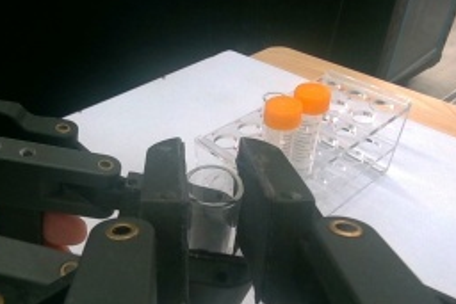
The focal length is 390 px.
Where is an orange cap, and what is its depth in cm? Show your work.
Pixel: (310, 91)
Opposite edges: (298, 97), (330, 97)
Apparent size = 330 - 298 = 32 px
Physical size: about 1.8 cm
Depth = focal length * physical size / apparent size = 390 * 1.8 / 32 = 21.9 cm
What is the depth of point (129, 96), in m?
0.488
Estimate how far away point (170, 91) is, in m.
0.491
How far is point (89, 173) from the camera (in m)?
0.119
